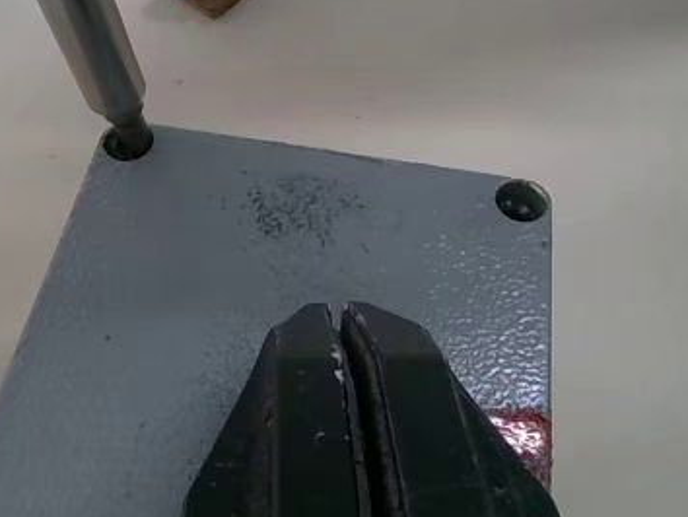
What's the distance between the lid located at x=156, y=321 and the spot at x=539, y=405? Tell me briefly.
Roughly 5.2 cm in a straight line.
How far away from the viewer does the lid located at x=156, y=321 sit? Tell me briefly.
Close to 10.4 cm.
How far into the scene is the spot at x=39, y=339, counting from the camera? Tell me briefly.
10.2 cm, roughly.
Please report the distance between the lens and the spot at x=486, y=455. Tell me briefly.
Roughly 6.9 cm from the viewpoint.
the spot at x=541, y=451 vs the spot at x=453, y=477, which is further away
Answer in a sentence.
The spot at x=541, y=451 is further away.
